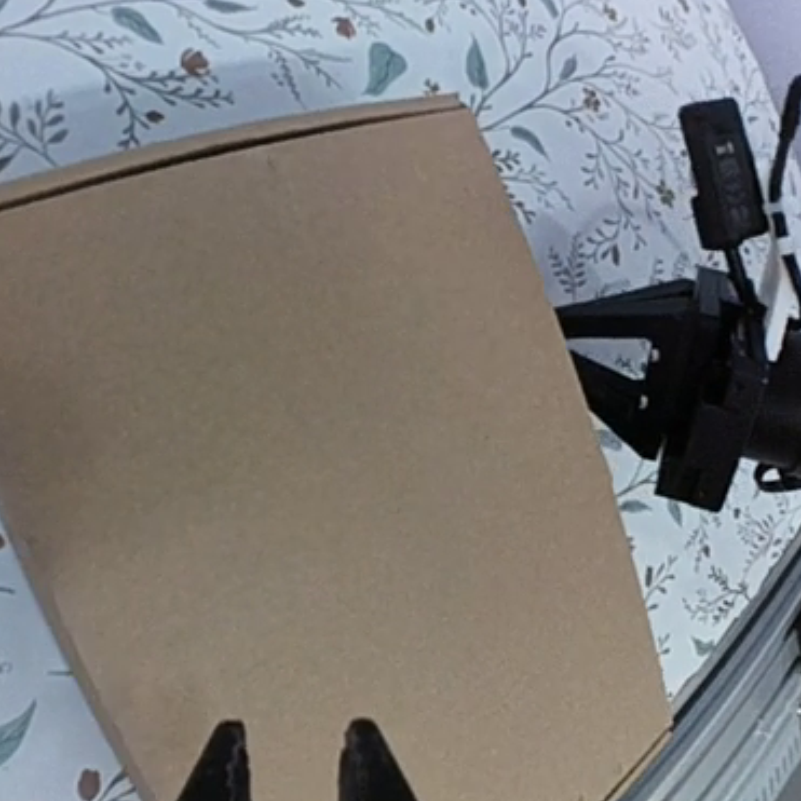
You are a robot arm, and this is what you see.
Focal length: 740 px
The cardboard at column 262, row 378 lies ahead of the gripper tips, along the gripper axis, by 105 mm.
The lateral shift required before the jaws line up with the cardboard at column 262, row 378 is 9 mm left.
